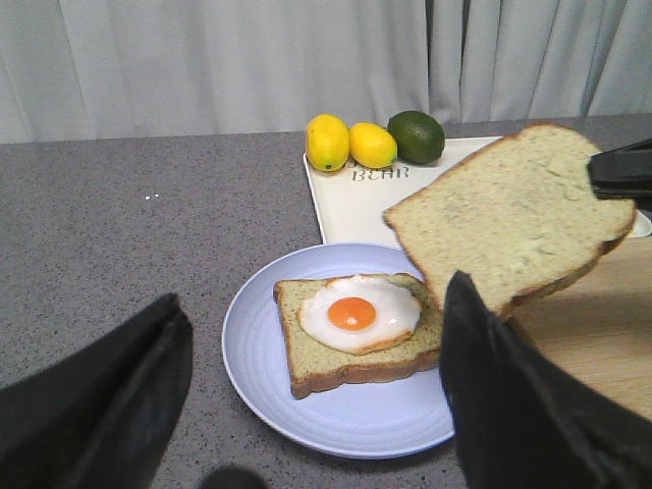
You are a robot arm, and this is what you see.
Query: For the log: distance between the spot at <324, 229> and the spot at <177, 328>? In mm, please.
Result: 475 millimetres
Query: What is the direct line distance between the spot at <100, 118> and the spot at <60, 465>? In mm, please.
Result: 766 millimetres
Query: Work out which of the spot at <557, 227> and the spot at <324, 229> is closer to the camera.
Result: the spot at <557, 227>
